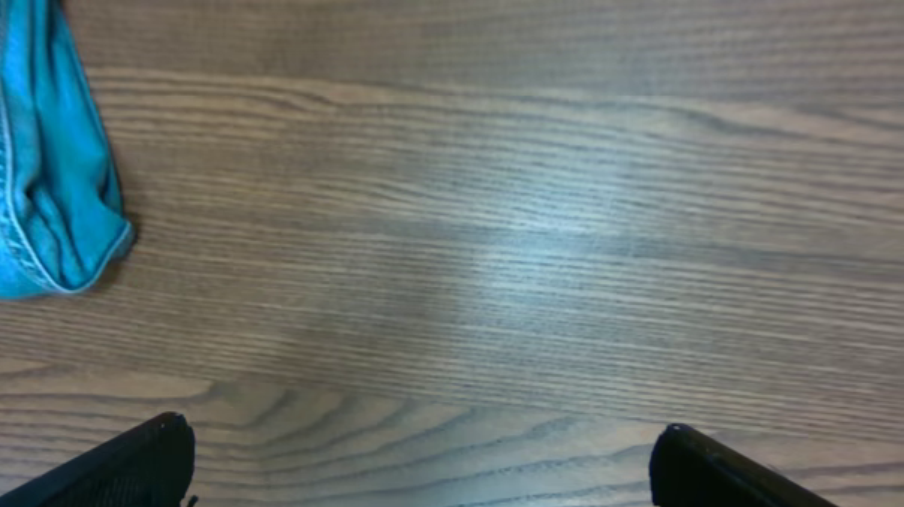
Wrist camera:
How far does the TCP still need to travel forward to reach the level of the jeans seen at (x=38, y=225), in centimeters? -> In the gripper's forward direction, the gap from the tips to the jeans seen at (x=38, y=225) measures 13.6 centimeters.
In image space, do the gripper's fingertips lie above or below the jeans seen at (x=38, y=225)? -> The gripper's fingertips appear below the jeans seen at (x=38, y=225) in the picture.
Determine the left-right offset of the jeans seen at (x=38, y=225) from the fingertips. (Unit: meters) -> In the left-right direction, the jeans seen at (x=38, y=225) is displaced from the claw by 0.177 meters to the left.
